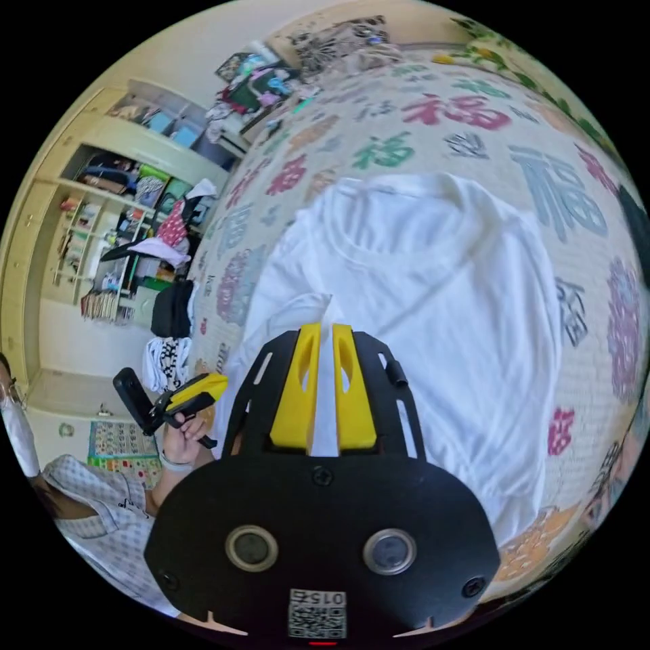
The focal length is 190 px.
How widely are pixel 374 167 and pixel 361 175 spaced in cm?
2.3

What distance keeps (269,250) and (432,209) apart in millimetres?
259

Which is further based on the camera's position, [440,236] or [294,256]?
[294,256]

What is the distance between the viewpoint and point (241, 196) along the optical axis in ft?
1.562

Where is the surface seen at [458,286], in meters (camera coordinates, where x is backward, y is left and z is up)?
(-0.139, -0.113, 0.038)

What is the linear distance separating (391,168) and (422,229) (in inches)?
4.90

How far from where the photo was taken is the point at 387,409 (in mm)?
68

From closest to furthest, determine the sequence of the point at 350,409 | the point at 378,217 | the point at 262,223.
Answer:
the point at 350,409, the point at 378,217, the point at 262,223

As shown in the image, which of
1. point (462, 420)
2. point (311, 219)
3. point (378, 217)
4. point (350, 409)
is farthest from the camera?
point (311, 219)

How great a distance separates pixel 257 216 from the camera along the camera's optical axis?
14.64 inches

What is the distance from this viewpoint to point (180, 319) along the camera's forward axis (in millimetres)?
480

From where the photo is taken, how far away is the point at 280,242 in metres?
0.275

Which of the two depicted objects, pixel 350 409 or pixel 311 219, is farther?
pixel 311 219

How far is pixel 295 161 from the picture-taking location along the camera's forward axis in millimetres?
341

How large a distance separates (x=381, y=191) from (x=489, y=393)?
0.226m

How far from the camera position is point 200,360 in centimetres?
43.7

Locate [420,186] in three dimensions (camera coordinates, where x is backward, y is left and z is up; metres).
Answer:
(-0.156, -0.101, 0.155)

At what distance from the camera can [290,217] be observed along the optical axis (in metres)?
0.298

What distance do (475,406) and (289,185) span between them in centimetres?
46.5

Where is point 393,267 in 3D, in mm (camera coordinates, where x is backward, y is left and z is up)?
(-173, -65, 62)

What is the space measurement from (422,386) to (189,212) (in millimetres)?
1264

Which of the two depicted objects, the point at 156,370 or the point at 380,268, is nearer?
the point at 380,268

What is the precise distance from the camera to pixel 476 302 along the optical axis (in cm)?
12.9
